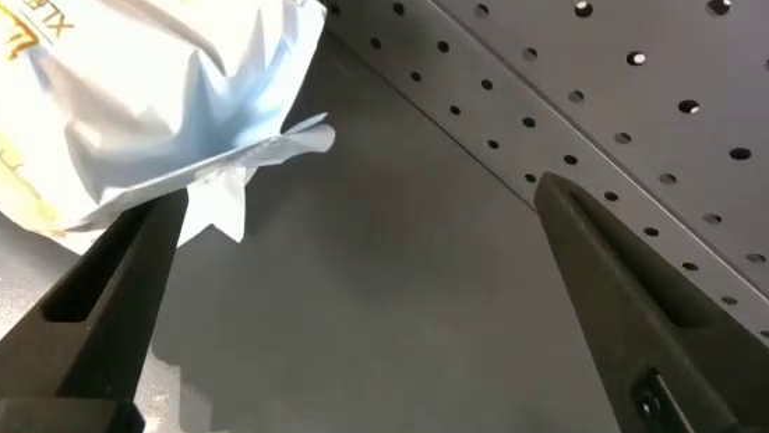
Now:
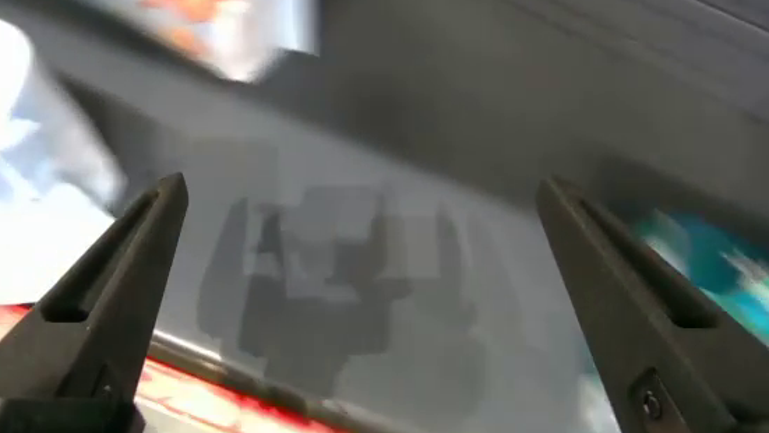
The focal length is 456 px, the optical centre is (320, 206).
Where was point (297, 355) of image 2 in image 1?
out of view
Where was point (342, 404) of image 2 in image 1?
out of view
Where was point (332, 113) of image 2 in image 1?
[214, 338]
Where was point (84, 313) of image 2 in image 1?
on the gripper
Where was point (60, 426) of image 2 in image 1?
on the gripper
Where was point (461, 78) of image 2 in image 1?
[431, 319]
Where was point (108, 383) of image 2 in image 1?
on the gripper
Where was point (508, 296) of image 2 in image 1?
out of view
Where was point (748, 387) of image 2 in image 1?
on the gripper
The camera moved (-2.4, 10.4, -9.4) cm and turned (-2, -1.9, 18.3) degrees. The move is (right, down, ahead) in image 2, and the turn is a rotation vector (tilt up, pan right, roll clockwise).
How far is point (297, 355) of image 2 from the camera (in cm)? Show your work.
Match in image 1: out of view, so can't triangulate
Estimated depth ~ 20.7 cm
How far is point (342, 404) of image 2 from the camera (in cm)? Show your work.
Match in image 1: out of view, so can't triangulate
Estimated depth ~ 20.3 cm
